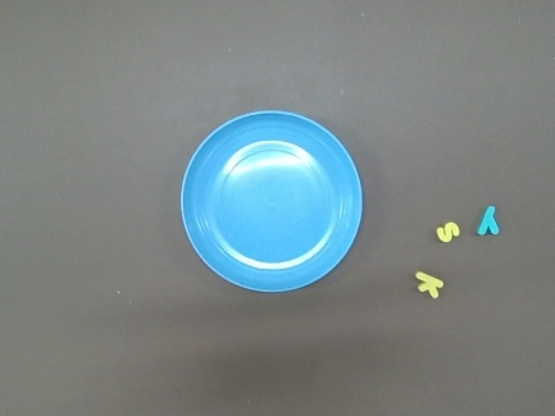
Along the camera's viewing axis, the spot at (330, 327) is 57 centimeters out.
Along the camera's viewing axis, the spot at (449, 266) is 57 centimeters out.
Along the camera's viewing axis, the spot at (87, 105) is 57 centimeters out.
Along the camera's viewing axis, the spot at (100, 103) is 57 centimeters out.
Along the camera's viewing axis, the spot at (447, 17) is 56 centimeters out.
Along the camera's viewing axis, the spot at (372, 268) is 57 centimeters out.
